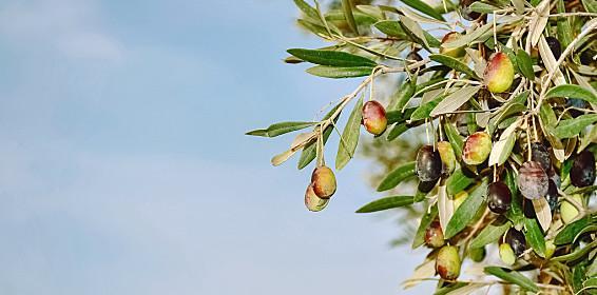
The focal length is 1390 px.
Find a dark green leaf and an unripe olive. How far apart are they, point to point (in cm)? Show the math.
Dark green leaf: at (331, 58), depth ~ 85.1 cm
Unripe olive: at (499, 73), depth ~ 77.2 cm
Offset across the image ~ 9.2 cm
Depth offset = 85.1 - 77.2 = 7.9 cm
Total distance = sqrt(offset across the image**2 + depth offset**2) = sqrt(9.2**2 + 7.9**2) = 12.1 cm
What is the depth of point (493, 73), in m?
0.774
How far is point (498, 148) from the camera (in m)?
0.792
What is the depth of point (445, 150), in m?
0.839
